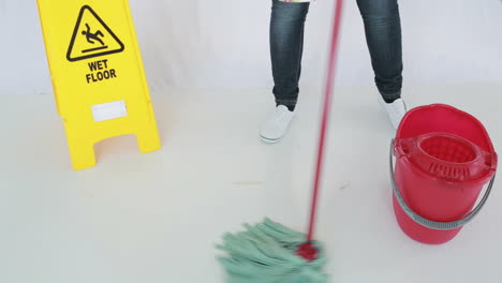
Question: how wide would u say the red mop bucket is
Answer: 0.28 m

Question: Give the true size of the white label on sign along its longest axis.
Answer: 0.10 m

